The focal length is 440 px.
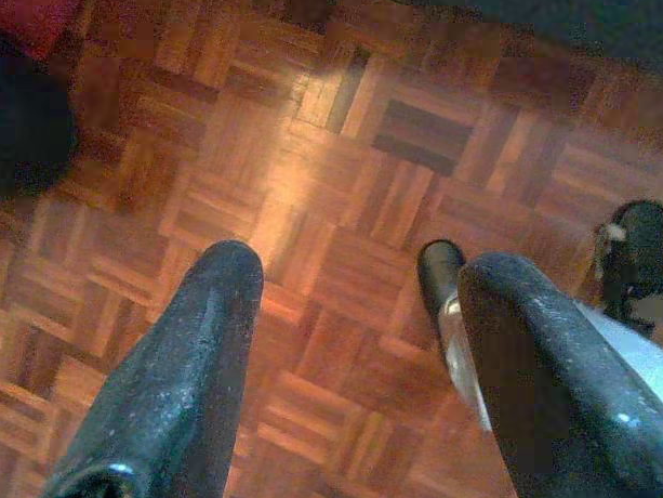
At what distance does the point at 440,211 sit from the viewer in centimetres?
64.7

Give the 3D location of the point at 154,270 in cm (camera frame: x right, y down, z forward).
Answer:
(-29.6, 3.5, 72.4)

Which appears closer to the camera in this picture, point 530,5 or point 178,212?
point 530,5

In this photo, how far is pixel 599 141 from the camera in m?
0.605

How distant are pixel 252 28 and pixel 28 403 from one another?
2.529ft

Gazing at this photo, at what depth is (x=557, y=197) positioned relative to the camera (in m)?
0.620

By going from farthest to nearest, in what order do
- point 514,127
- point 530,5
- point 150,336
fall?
point 514,127
point 530,5
point 150,336

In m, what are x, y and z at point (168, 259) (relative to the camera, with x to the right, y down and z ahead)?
(-0.271, 0.017, 0.717)

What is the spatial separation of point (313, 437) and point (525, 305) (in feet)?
2.324

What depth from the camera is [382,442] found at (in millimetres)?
699

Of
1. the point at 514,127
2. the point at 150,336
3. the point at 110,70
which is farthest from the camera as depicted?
the point at 110,70

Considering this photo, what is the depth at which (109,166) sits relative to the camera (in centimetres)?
71.5

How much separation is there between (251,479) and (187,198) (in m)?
0.483

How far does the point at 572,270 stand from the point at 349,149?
0.367m

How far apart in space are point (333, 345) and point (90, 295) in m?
0.431

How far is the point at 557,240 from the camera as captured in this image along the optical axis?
0.626 m

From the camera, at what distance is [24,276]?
768 mm

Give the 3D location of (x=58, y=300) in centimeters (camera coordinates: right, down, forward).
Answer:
(-48.2, 9.1, 76.2)

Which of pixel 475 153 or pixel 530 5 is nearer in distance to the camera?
pixel 530 5

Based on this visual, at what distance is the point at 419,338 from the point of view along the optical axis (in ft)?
2.200

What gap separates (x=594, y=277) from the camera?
2.043 feet

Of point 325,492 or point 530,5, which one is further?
point 325,492

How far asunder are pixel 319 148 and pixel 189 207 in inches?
9.04
